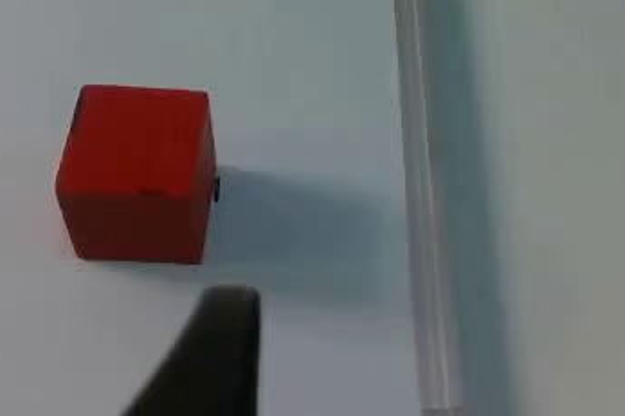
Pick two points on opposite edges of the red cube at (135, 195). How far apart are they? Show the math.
Actual size ≈ 6.7 cm
Edge pixels: (133, 260), (141, 87)
Size in the image = √((141 − 133)² + (260 − 87)²) = 173 px
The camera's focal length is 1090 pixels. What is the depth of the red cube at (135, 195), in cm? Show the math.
Depth = focal length × actual size / size in the image = 1090 × 6.7 / 173 = 42.2 cm
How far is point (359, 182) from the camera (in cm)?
45.1
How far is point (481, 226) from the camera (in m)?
0.441
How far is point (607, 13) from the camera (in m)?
0.516
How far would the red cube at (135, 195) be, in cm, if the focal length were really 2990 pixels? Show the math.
Depth = focal length × actual size / size in the image = 2990 × 6.7 / 173 = 115.8 cm
